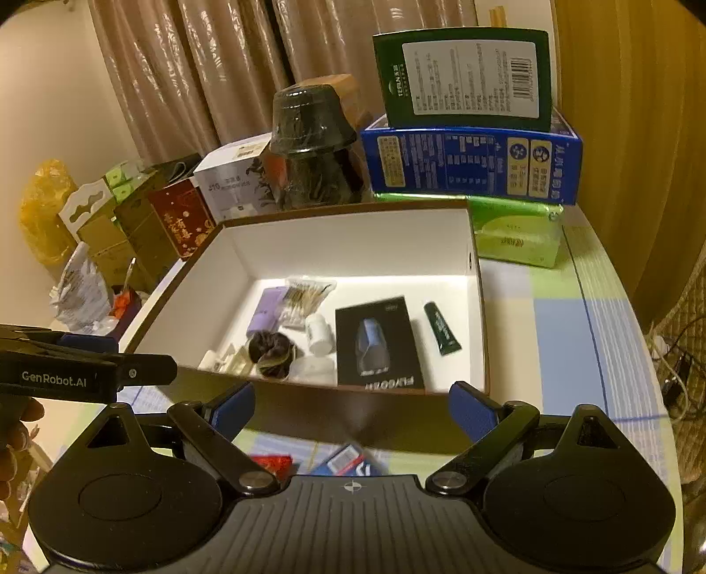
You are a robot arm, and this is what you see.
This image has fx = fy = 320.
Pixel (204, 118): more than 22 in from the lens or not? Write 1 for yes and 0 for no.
1
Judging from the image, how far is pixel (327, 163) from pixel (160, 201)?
12.6 in
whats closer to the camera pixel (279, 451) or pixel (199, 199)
Pixel (279, 451)
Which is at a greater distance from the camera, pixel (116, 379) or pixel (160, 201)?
Pixel (160, 201)
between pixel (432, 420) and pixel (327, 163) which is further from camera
Pixel (327, 163)
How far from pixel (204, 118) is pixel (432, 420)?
64.1 in
